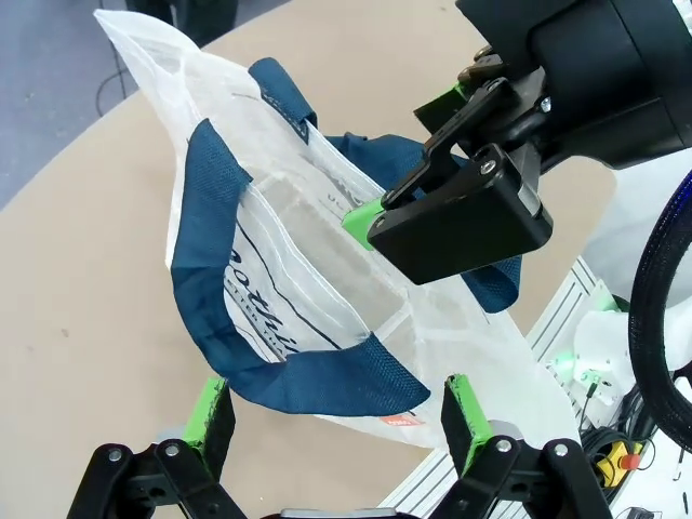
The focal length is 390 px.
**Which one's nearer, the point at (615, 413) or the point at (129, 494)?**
point at (129, 494)

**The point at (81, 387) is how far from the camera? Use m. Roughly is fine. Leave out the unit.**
0.36

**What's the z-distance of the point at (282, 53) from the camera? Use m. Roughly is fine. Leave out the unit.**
0.48

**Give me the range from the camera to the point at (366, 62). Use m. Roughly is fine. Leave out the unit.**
0.51

